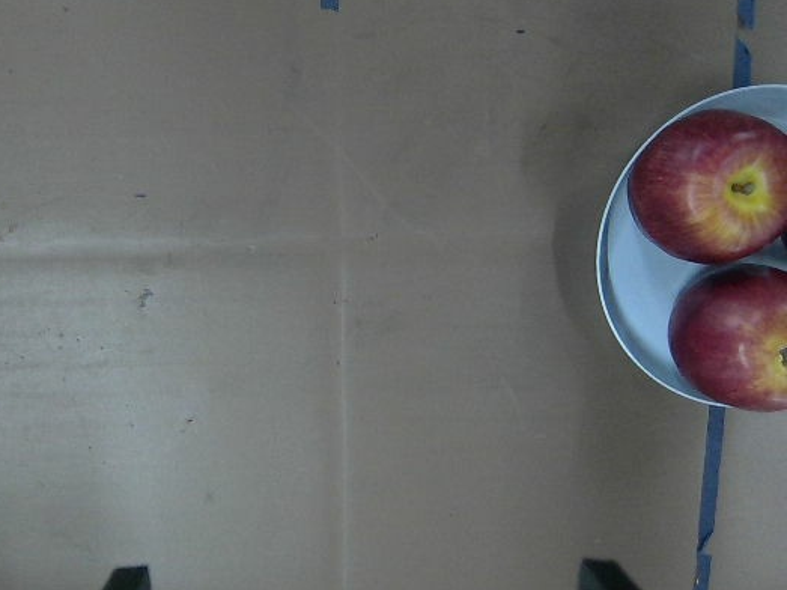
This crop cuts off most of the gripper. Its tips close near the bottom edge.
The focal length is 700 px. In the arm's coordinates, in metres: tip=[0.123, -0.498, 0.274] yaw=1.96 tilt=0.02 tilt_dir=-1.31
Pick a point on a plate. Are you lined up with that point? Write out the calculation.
Plate: pixel (641, 279)
Where the gripper would land: (339, 380)
Offset right in the image ≈ 0.176 m
Offset up in the image ≈ 0.058 m
Image right, in the arm's axes = (cos(yaw), sin(yaw)) = (cos(1.96), sin(1.96)) = (-0.379, 0.925)
Image up, in the arm's axes = (-sin(yaw), cos(yaw)) = (-0.925, -0.379)
Move = offset right × image right + offset up × image up = 0.176 × (-0.379, 0.925) + 0.058 × (-0.925, -0.379) = (-0.120, 0.141) m
New position = tip + move = (0.123, -0.498) + (-0.120, 0.141) = (0.003, -0.357) m
Distance to move = √((-0.120)² + 0.141²) = 0.185 m
Lined up (within 0.02 m)? 0.185 ≥ 0.02, so no
